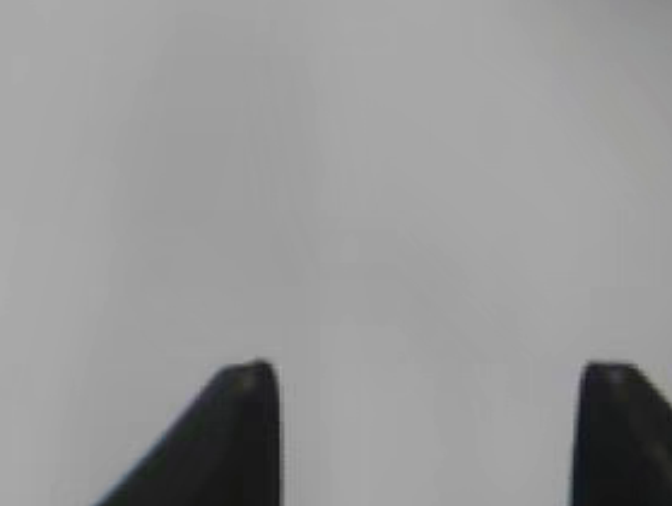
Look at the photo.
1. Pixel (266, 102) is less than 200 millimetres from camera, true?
No
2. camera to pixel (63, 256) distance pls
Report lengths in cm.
It's about 36.4 centimetres away.
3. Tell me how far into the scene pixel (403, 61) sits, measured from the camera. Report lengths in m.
About 0.408 metres.
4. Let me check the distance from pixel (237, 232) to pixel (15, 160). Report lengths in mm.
Close to 80 millimetres.
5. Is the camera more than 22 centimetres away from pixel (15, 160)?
Yes
